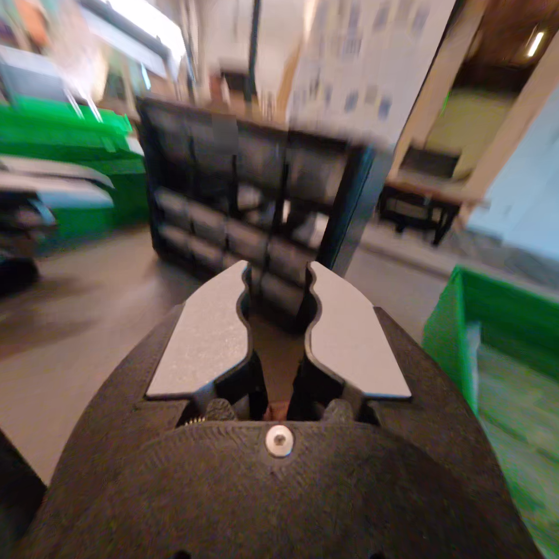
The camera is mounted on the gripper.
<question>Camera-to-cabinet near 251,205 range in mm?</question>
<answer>approximately 253 millimeters</answer>
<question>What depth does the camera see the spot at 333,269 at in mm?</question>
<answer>approximately 241 millimeters</answer>
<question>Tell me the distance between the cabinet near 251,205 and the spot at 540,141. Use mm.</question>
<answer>approximately 4865 millimeters</answer>
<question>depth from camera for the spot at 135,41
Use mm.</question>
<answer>approximately 680 millimeters</answer>
